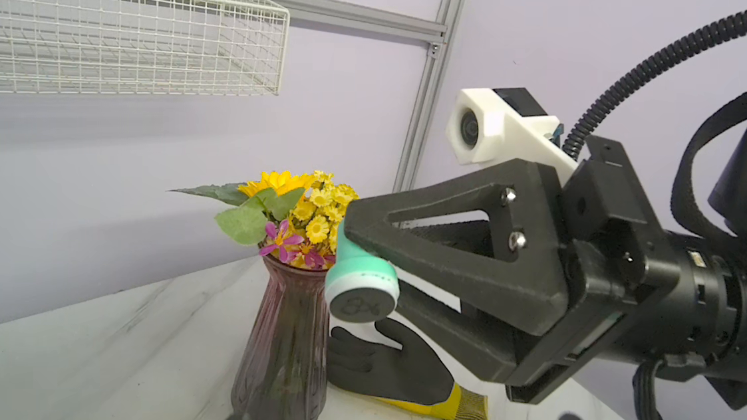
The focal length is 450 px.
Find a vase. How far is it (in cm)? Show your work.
Pixel: (279, 384)
Edge pixels: (247, 343), (325, 361)
Span in pixels = √((325 − 247)² + (361 − 343)²) = 80 px
Actual span ≈ 8.1 cm
Depth = focal length × actual span ÷ span in pixels = 450 × 8.1 ÷ 80 = 45.6 cm
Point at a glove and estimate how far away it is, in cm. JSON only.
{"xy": [408, 379], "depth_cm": 58.6}
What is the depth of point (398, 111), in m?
0.894
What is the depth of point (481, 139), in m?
0.234
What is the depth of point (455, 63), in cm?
86.9
